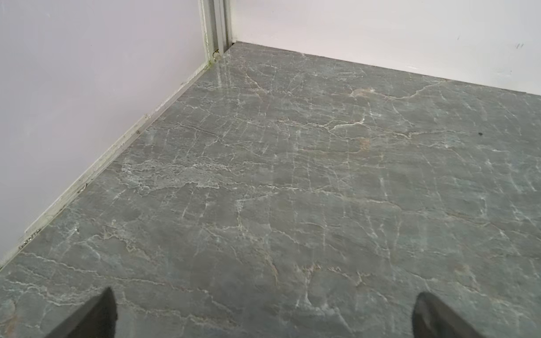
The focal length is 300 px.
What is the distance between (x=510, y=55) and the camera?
36.1cm

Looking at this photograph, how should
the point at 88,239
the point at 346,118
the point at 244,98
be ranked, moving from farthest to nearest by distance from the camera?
the point at 244,98 > the point at 346,118 > the point at 88,239

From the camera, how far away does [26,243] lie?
225 millimetres

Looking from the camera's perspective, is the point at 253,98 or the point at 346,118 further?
the point at 253,98

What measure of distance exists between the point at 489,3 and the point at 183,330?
1.438 feet

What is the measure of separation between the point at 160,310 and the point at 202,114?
198 millimetres

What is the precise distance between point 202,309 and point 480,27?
0.414 metres

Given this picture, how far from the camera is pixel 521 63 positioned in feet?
1.183

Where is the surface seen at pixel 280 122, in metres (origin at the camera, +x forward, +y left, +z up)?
(0.324, -0.010, 0.049)

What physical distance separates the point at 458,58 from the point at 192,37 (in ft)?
1.161

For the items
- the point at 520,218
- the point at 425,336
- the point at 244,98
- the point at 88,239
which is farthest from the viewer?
the point at 244,98

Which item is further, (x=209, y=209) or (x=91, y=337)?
(x=209, y=209)

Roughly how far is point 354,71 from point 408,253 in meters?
0.248

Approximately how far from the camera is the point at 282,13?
420 mm

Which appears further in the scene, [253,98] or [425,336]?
[253,98]

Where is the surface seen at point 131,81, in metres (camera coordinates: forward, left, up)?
(0.328, 0.160, 0.095)

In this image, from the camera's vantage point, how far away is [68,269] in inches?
8.30

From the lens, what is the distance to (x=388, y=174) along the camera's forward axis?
10.92 inches

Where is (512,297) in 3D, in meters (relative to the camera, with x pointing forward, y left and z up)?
(0.208, -0.155, -0.076)

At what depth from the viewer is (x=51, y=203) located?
267 millimetres

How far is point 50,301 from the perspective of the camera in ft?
0.644

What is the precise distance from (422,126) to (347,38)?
164 millimetres

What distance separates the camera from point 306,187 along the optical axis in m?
0.265
